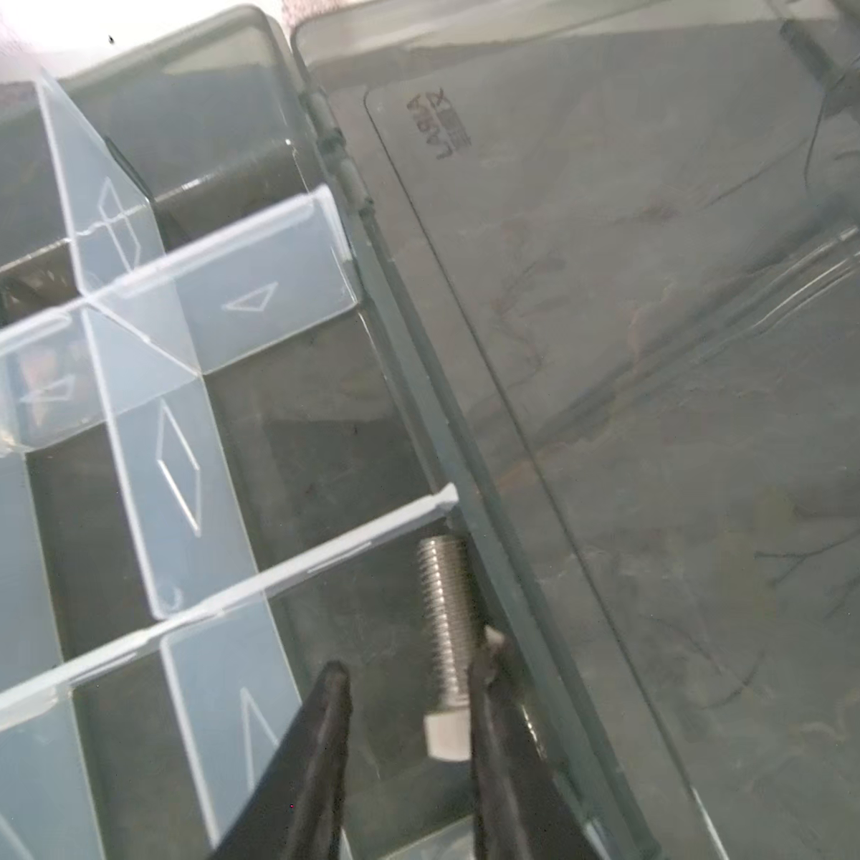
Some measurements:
Where would you grab the smoky lid, its left or right side, to pull it in toward the middle of the image? Return JSON. Answer: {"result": "left"}
If this image is rotated 90 degrees counterclockwise, would the smoky lid end up below or above the gripper? Return JSON. Answer: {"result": "above"}
